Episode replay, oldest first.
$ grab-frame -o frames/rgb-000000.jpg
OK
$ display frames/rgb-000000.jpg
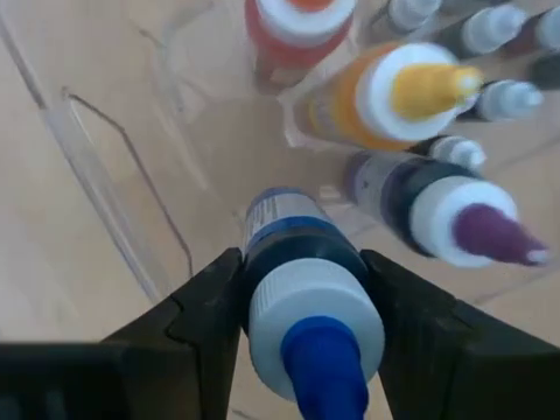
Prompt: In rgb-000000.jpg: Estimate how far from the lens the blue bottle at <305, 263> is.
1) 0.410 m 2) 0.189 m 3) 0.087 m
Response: 3) 0.087 m

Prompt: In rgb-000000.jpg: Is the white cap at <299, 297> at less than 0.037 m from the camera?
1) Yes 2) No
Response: 2) No

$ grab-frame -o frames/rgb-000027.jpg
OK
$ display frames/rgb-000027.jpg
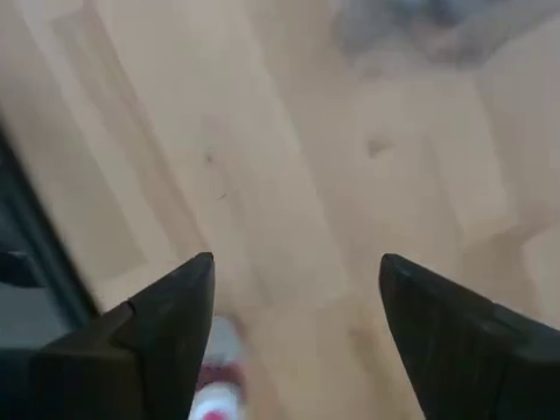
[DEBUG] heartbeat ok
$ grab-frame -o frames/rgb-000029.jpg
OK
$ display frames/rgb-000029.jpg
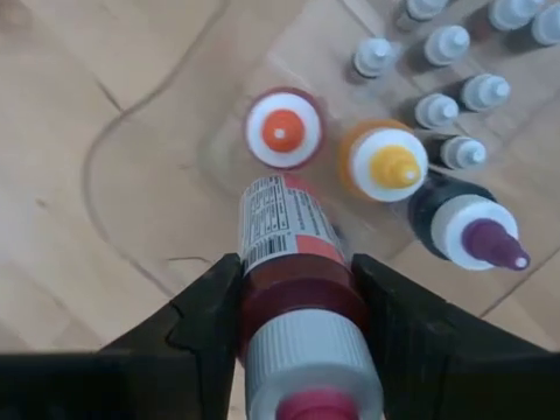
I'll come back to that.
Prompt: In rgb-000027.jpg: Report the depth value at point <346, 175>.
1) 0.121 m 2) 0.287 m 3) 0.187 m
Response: 2) 0.287 m

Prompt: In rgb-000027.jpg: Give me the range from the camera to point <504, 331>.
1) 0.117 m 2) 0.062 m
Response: 2) 0.062 m

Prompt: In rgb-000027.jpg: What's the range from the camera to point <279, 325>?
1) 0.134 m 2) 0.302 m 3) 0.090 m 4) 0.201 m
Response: 2) 0.302 m

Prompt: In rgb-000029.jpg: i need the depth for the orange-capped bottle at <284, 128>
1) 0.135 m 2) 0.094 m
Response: 1) 0.135 m

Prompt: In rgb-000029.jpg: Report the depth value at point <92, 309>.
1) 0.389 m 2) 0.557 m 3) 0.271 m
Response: 3) 0.271 m

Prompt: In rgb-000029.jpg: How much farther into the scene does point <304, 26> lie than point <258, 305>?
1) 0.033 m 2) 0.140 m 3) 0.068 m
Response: 2) 0.140 m

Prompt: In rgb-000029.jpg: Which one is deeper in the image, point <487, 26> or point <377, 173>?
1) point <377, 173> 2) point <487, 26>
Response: 2) point <487, 26>

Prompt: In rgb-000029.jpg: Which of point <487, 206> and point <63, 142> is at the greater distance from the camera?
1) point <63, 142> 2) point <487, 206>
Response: 1) point <63, 142>

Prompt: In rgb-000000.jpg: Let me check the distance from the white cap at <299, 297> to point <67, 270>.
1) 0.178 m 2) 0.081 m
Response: 1) 0.178 m

